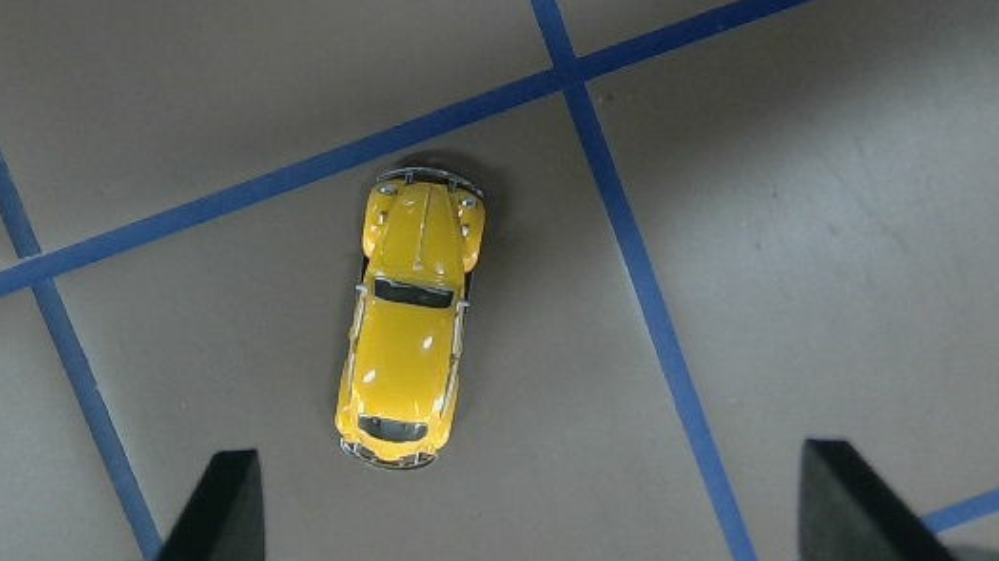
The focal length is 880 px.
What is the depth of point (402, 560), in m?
0.364
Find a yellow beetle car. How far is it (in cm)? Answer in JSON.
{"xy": [423, 227], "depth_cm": 33.3}
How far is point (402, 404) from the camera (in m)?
0.329
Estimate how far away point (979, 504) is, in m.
0.366
